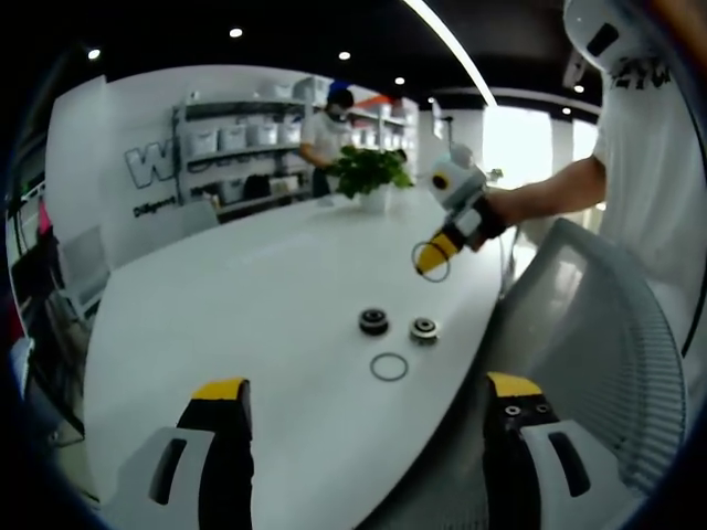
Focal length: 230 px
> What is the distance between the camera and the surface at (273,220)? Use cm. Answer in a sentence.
The estimated depth of the surface at (273,220) from the camera is 100.0 centimeters.
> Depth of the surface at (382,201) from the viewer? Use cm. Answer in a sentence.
Looking through the camera, the surface at (382,201) is about 100.3 centimeters away.
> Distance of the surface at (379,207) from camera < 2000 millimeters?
Yes
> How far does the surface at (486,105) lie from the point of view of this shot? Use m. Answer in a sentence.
The camera is separated from the surface at (486,105) by 3.677 meters.
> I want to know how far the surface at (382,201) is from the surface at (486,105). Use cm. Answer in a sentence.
In the real scene, the surface at (382,201) and the surface at (486,105) are separated by 505.1 centimeters, point to point.
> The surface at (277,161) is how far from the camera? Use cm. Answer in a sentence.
From the lens, the surface at (277,161) is about 273.4 centimeters away.
